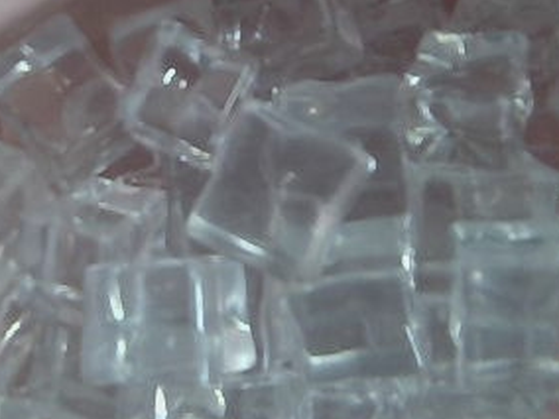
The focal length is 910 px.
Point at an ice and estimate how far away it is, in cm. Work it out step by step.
Position in the image: (52, 91)
Edge pixels: (17, 43), (107, 165)
Size in pixels = sqrt((107 - 17)^2 + (165 - 43)^2) = 152 px
Physical size: about 2.8 cm
Distance from the camera = focal length * physical size / size in pixels = 910 * 2.8 / 152 = 16.8 cm
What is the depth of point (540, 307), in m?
0.155
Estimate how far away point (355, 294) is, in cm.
16.0
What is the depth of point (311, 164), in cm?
14.8
